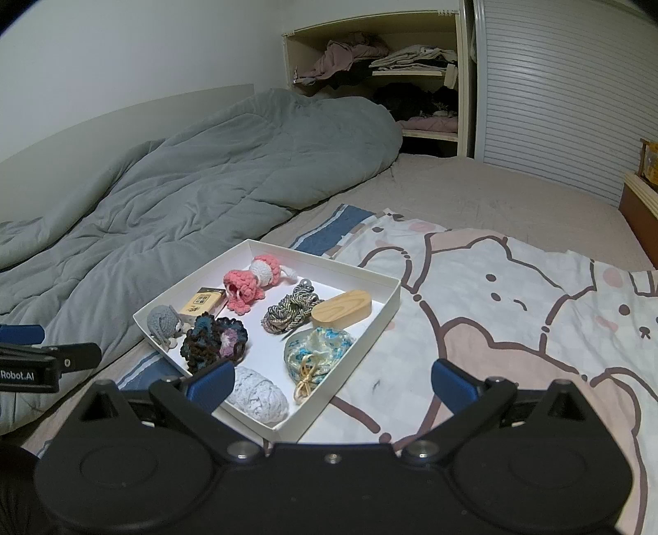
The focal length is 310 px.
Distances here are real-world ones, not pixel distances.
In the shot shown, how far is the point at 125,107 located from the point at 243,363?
926 millimetres

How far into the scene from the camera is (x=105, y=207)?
57.5cm

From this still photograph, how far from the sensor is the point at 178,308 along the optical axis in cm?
46.0

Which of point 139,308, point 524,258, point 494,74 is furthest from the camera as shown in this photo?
point 494,74

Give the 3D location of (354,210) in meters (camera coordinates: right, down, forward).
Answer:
(0.044, -0.182, 0.723)

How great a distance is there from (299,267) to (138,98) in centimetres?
85.6

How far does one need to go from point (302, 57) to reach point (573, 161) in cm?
128.2

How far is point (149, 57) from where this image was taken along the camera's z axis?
0.67m

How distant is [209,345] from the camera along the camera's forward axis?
34.1cm

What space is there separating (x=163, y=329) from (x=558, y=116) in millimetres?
1273

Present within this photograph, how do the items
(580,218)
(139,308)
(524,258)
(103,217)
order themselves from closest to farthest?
(139,308)
(524,258)
(103,217)
(580,218)

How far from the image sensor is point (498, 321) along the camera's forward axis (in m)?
0.39

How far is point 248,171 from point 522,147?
0.95 meters

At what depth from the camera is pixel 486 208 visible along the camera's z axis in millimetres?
705

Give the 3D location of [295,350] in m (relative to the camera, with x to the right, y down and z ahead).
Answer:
(-0.047, 0.073, 0.347)

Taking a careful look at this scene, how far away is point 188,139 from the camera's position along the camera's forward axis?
0.75 meters

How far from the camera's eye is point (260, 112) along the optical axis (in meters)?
0.91

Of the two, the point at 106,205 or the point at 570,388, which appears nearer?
the point at 570,388

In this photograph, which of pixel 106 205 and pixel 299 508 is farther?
pixel 106 205

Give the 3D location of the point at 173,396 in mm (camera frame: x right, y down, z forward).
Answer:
(-44, 30, 70)

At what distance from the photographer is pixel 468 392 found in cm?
9.3

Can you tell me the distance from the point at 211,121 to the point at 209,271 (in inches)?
23.02

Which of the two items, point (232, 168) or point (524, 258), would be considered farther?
point (232, 168)
